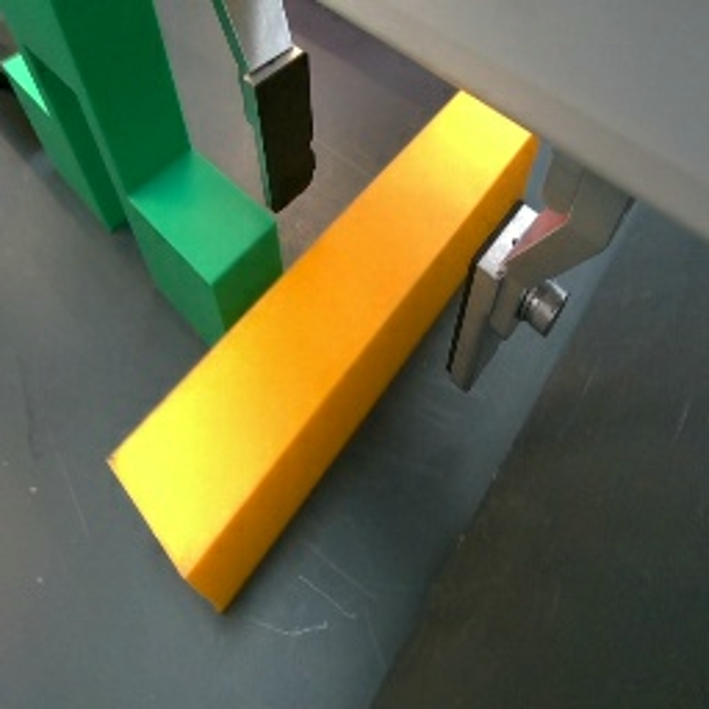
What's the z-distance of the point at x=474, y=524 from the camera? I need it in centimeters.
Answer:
14.0 centimeters, roughly.
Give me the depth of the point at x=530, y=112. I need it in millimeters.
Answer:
Looks like 60 millimeters.
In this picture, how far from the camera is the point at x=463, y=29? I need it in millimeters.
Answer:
62 millimeters from the camera.
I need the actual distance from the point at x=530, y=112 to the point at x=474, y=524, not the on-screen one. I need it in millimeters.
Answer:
My estimate is 106 millimeters.
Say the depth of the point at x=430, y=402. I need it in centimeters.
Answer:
It's 17.2 centimeters away.
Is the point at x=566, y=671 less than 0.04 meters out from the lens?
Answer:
No.
